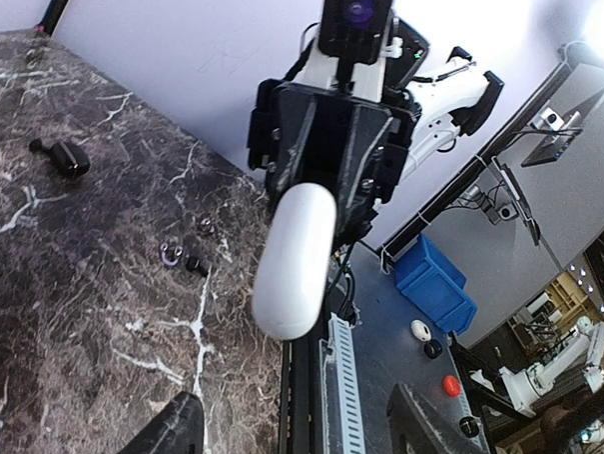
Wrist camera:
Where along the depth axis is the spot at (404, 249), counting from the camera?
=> 86.8 cm, roughly.
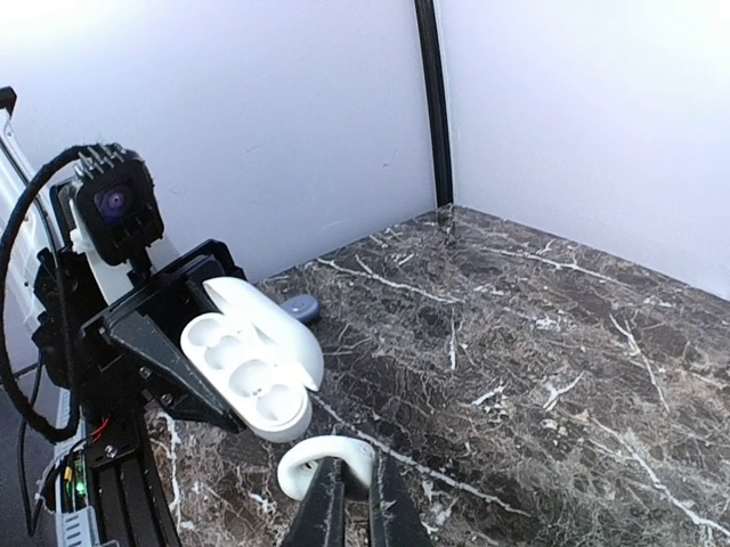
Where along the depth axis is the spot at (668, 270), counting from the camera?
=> 49.5 cm, roughly.
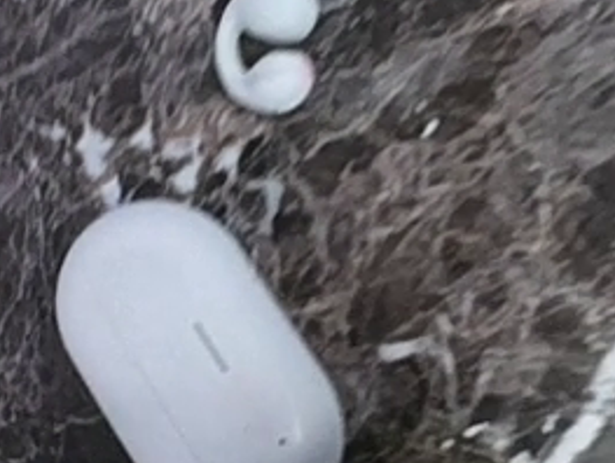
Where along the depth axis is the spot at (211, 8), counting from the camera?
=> 17.4 cm, roughly.
